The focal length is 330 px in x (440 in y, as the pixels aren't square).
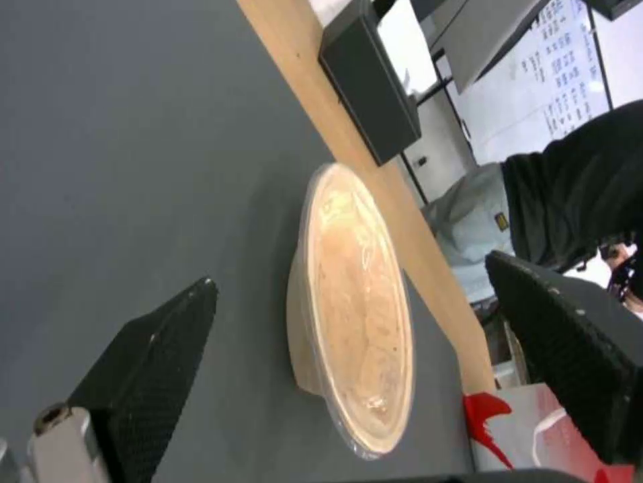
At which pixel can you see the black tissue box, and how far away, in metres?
[372, 100], 0.590 metres

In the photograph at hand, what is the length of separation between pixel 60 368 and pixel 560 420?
23.51 inches

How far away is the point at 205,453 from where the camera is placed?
0.657 ft

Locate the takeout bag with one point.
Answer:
(531, 429)

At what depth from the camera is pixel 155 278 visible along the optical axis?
8.23 inches

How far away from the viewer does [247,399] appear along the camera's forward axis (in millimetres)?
239

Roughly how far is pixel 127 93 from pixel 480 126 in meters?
2.923

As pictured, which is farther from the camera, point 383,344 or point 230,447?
point 383,344

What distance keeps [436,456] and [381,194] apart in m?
0.359

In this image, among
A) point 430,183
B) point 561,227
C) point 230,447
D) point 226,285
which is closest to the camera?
point 230,447

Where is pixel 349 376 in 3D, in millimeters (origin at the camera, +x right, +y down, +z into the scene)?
(24, 87, 277)

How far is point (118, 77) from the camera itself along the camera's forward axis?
0.234 metres

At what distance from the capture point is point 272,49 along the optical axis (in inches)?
18.09

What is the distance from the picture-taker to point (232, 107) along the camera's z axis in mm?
335

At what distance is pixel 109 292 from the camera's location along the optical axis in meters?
0.183

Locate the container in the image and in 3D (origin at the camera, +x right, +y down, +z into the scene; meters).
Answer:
(351,309), at (0.030, 0.051, 0.323)

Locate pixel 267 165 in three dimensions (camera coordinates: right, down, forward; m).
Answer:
(-0.058, -0.062, 0.355)

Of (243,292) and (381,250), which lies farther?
(381,250)

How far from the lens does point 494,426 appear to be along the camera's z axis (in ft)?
1.819

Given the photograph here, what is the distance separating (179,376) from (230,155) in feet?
0.782
